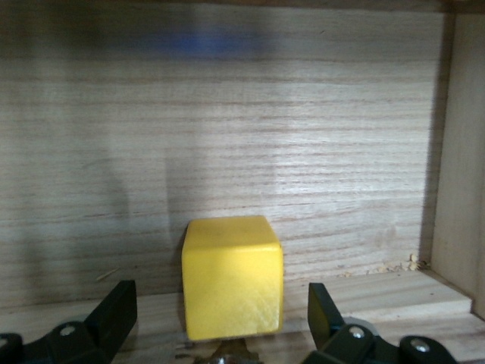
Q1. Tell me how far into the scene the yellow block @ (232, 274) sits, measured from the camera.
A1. I'd estimate 144 mm.

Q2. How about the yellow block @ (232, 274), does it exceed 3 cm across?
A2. yes

